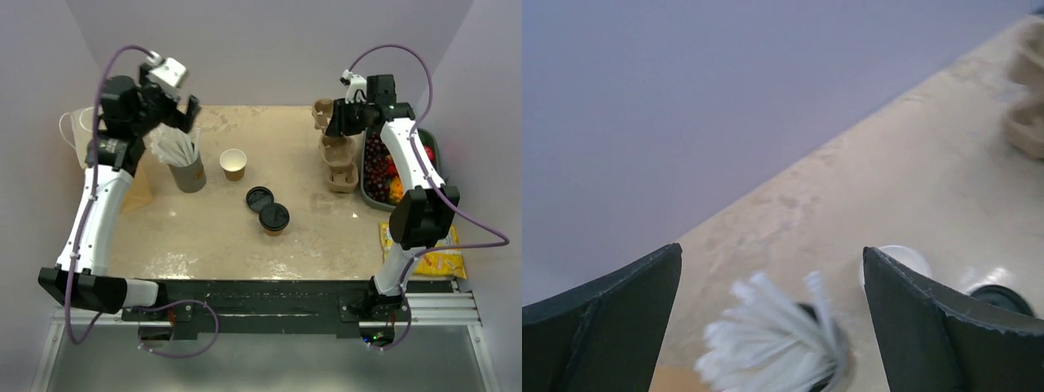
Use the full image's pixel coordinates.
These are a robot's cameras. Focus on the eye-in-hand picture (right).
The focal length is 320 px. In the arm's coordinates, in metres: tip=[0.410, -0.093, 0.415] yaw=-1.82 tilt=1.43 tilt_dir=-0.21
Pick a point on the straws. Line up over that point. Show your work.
Straws: pixel (775, 343)
Going straight down, the gripper lands at: (862, 357)
Error right in the picture ≈ -0.082 m
Error up in the picture ≈ 0.001 m
Picture right, in the arm's axes = (cos(yaw), sin(yaw)) = (cos(-1.82), sin(-1.82)) = (-0.247, -0.969)
Picture up, in the arm's axes = (-sin(yaw), cos(yaw)) = (0.969, -0.247)
Move = error right × picture right + error up × picture up = -0.082 × (-0.247, -0.969) + 0.001 × (0.969, -0.247) = (0.021, 0.079) m
Goal = tip + move = (0.410, -0.093) + (0.021, 0.079) = (0.431, -0.014) m
Length of the move = √(0.021² + 0.079²) = 0.082 m
Lined up already (within 0.02 m)? 0.082 ≥ 0.02, so no
